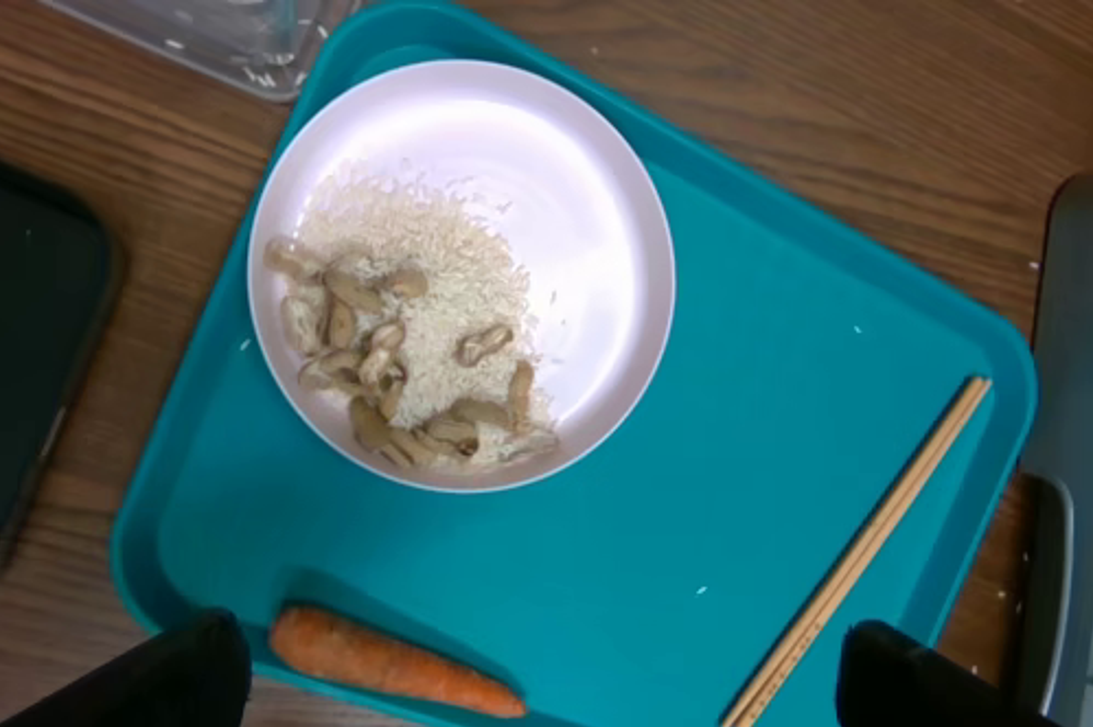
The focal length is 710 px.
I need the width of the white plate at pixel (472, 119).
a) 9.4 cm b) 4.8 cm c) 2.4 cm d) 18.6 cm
d)
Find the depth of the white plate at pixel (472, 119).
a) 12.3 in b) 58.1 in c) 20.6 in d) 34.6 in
a)
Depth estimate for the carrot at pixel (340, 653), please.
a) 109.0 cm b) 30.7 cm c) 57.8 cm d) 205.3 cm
b)
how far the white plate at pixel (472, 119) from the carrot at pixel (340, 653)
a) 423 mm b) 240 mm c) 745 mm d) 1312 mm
b)
